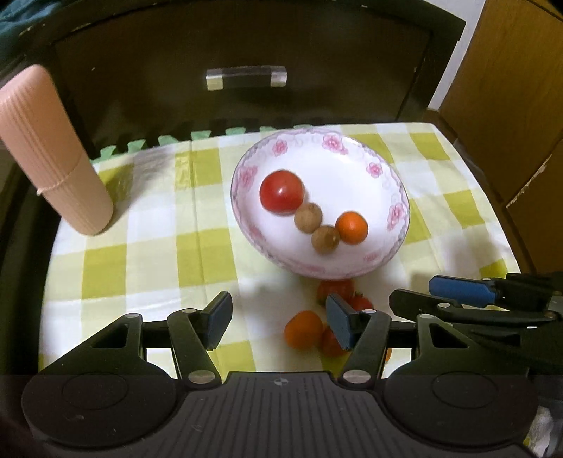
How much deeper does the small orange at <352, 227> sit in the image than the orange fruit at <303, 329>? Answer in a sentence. Taking the orange fruit at <303, 329> as the reference, the small orange at <352, 227> is farther away by 3.5 cm.
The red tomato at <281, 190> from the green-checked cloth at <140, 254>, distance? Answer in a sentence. From the red tomato at <281, 190> to the green-checked cloth at <140, 254> it is 15.2 cm.
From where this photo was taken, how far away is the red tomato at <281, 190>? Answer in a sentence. In camera coordinates, the red tomato at <281, 190> has a depth of 23.5 cm.
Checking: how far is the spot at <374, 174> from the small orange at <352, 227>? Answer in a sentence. The actual distance between the spot at <374, 174> and the small orange at <352, 227> is close to 9.2 cm.
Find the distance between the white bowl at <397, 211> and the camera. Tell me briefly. The depth of the white bowl at <397, 211> is 25.4 cm.
